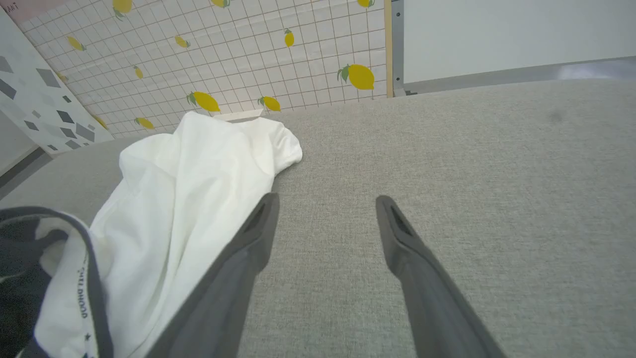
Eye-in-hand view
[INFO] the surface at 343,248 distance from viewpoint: 18.4 centimetres
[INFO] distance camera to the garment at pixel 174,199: 20.3 centimetres
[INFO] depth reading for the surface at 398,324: 14.2 centimetres
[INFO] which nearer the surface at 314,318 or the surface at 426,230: the surface at 314,318
